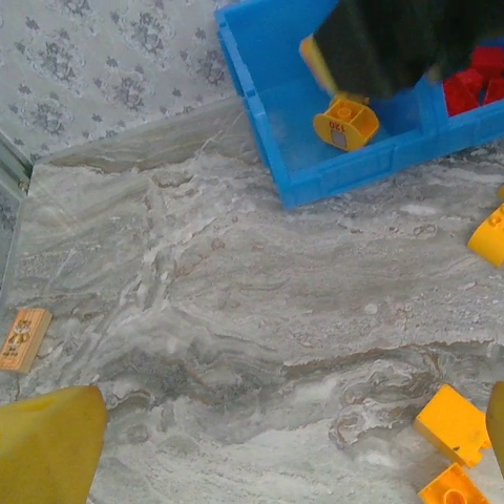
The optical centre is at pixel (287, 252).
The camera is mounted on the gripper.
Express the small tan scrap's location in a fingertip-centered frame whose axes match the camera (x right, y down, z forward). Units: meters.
-0.250, 0.059, 0.282

